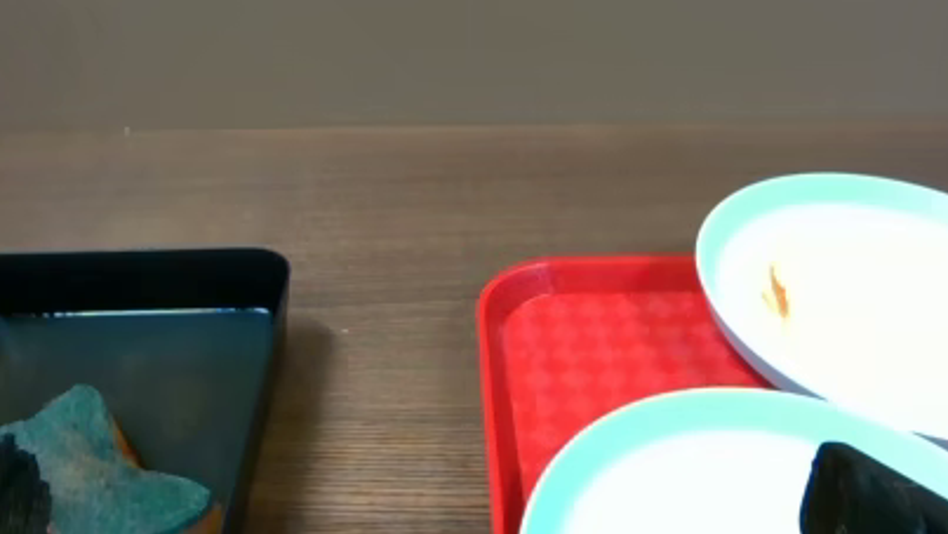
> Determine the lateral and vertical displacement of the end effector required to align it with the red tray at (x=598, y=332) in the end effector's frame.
0.087 m to the right, 0.147 m down
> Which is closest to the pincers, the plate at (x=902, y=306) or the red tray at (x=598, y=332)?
red tray
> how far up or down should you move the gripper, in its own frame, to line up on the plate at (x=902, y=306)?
0.136 m down
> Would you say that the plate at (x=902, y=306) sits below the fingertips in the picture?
no
